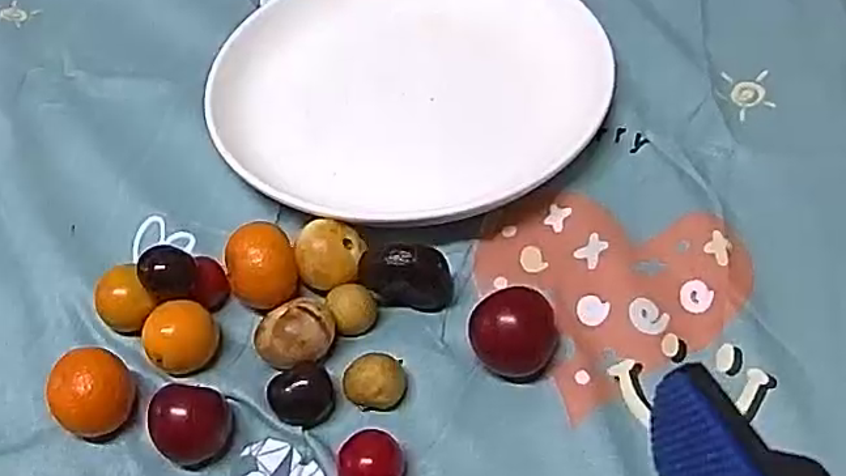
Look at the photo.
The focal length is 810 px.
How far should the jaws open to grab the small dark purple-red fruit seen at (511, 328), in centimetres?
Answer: roughly 4.0 centimetres
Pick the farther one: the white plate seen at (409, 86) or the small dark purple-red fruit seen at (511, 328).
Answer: That would be the white plate.
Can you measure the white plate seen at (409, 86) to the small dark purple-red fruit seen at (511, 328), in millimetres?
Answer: My estimate is 212 millimetres.
